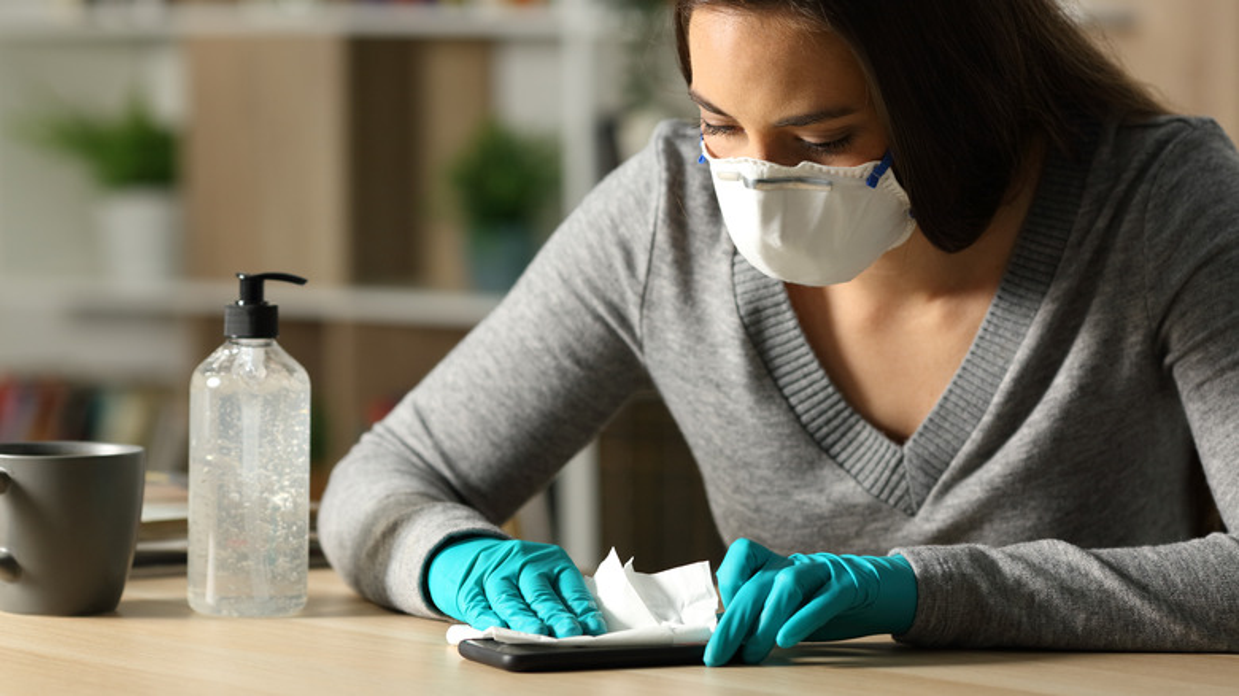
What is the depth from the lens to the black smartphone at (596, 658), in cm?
173.6
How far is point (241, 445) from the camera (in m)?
1.87
